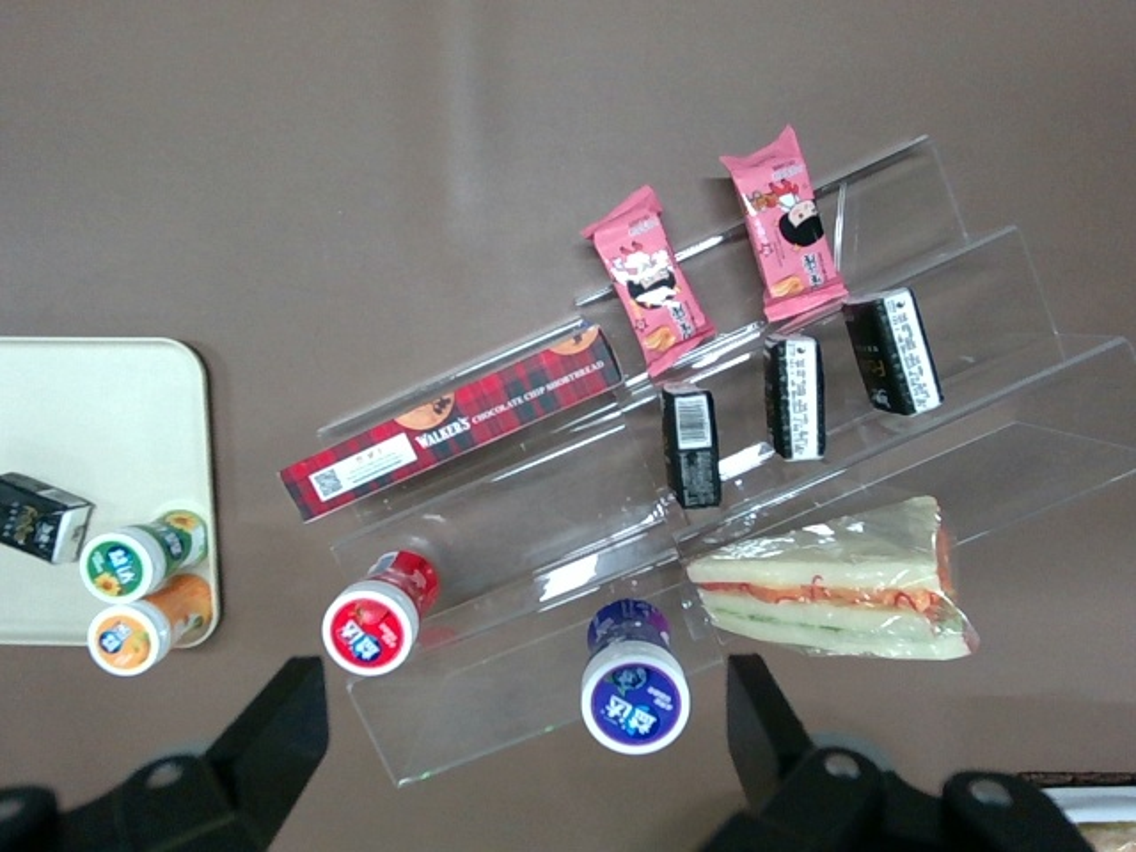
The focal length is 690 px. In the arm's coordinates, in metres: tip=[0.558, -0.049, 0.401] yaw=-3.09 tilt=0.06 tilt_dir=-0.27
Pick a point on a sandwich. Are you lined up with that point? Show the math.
Sandwich: at (858, 584)
Spot straight below the gripper: (594, 438)
Gap right in the image: about 0.137 m
Gap up in the image: about -0.046 m
Image right, in the arm's axes = (cos(yaw), sin(yaw)) = (cos(-3.09), sin(-3.09)) = (-0.999, -0.052)
Image up, in the arm's axes = (-sin(yaw), cos(yaw)) = (0.052, -0.999)
Move = gap right * image right + gap up * image up = 0.137 * (-0.999, -0.052) + (-0.046) * (0.052, -0.999) = (-0.139, 0.039) m
New position = tip + move = (0.558, -0.049) + (-0.139, 0.039) = (0.419, -0.010) m
Length of the move = sqrt((-0.139)^2 + 0.039^2) = 0.144 m
Lined up (within 0.02 m)? 0.144 >= 0.02, so no
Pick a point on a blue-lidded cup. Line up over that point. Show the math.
Blue-lidded cup: at (632, 691)
Spot straight below the gripper: (594, 438)
Gap right in the image: about 0.026 m
Gap up in the image: about -0.100 m
Image right, in the arm's axes = (cos(yaw), sin(yaw)) = (cos(-3.09), sin(-3.09)) = (-0.999, -0.052)
Image up, in the arm's axes = (-sin(yaw), cos(yaw)) = (0.052, -0.999)
Move = gap right * image right + gap up * image up = 0.026 * (-0.999, -0.052) + (-0.100) * (0.052, -0.999) = (-0.031, 0.099) m
New position = tip + move = (0.558, -0.049) + (-0.031, 0.099) = (0.527, 0.050) m
Length of the move = sqrt((-0.031)^2 + 0.099^2) = 0.104 m
Lined up to begin with (within 0.02 m)? 0.104 >= 0.02, so no
